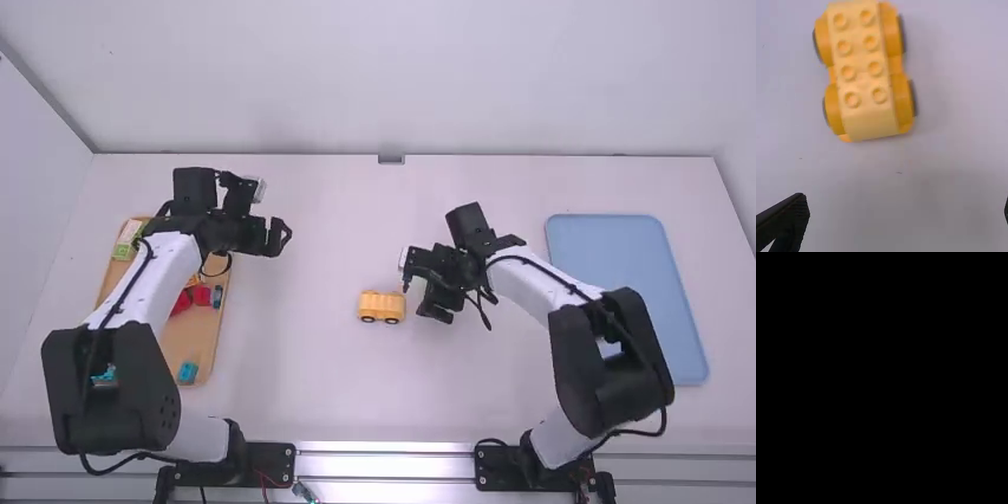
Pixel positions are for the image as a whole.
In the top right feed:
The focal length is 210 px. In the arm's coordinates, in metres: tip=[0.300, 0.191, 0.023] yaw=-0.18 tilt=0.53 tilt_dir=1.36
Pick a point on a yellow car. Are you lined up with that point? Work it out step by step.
Yellow car: at (863, 71)
Spot straight below the gripper: (904, 180)
Error right in the image ≈ -0.024 m
Error up in the image ≈ 0.072 m
Image right, in the arm's axes = (cos(yaw), sin(yaw)) = (cos(-0.18), sin(-0.18)) = (0.984, -0.179)
Image up, in the arm's axes = (-sin(yaw), cos(yaw)) = (0.179, 0.984)
Move = error right · image right + error up · image up = -0.024 · (0.984, -0.179) + 0.072 · (0.179, 0.984) = (-0.011, 0.075) m
Target = tip + move = (0.300, 0.191) + (-0.011, 0.075) = (0.289, 0.266) m
Distance to move = √((-0.011)² + 0.075²) = 0.076 m
Lined up (within 0.02 m)? 0.076 ≥ 0.02, so no
